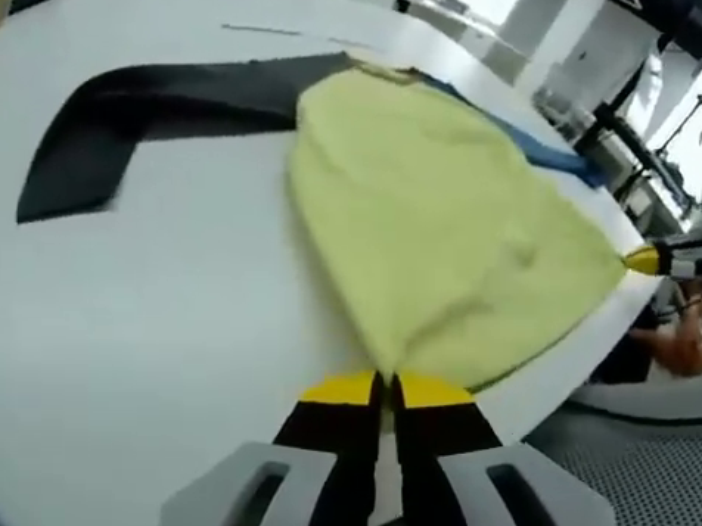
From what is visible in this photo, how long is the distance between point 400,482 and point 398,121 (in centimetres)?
28.8

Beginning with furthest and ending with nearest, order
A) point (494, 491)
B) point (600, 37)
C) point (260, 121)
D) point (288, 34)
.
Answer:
1. point (600, 37)
2. point (288, 34)
3. point (260, 121)
4. point (494, 491)

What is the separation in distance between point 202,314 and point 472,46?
324.1 centimetres

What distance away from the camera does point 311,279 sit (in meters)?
0.170

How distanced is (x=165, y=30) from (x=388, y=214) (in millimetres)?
452

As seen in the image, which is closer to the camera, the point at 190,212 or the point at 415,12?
the point at 190,212

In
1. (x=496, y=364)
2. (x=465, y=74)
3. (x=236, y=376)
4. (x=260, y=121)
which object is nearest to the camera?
(x=236, y=376)

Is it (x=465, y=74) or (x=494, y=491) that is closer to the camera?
(x=494, y=491)

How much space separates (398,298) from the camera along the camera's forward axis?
160mm

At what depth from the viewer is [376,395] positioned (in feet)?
0.329

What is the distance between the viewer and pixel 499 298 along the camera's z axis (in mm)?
191

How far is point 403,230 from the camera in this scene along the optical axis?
7.68 inches

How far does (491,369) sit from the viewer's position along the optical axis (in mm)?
160

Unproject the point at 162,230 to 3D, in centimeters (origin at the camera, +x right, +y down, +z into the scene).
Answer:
(-10.9, -1.7, 15.7)

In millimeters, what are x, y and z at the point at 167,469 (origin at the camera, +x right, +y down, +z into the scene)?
(-79, 87, 93)

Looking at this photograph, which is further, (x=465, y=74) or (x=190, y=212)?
(x=465, y=74)

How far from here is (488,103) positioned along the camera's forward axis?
1.559ft

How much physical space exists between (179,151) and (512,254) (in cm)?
26.1

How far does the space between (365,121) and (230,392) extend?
237 millimetres

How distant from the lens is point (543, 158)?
398 mm

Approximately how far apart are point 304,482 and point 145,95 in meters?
0.264

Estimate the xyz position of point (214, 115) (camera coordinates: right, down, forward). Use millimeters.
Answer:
(-116, -118, 220)

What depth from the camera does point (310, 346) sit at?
14.8cm
